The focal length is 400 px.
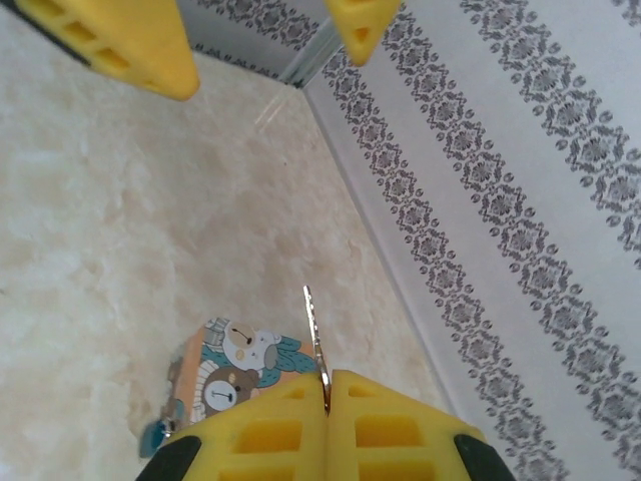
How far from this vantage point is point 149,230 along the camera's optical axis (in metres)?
0.412

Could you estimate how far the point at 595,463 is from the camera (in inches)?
20.12

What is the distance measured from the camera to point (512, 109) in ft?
1.884

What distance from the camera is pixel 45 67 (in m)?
0.425

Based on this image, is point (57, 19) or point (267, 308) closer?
point (57, 19)

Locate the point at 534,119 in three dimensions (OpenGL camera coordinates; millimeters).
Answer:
(303, 177, -554)

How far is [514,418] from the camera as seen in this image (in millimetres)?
574

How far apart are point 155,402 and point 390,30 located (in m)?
0.693

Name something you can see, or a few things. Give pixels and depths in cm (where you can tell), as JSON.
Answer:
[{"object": "padlock", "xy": [152, 437], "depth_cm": 29.9}, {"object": "tin", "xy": [235, 363], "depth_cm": 32.0}, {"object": "key", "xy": [316, 336]}]

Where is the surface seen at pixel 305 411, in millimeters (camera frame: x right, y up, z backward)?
(-3, -31, -72)

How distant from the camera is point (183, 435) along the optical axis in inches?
2.54

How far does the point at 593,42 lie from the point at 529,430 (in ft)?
1.758

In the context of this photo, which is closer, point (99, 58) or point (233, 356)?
point (99, 58)

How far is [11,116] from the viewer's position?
37.3cm

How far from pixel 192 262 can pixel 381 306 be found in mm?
308

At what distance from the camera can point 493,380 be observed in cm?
59.4

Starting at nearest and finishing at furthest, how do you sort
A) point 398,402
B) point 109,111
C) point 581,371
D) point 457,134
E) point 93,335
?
point 398,402 < point 93,335 < point 109,111 < point 581,371 < point 457,134

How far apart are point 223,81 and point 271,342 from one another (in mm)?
460
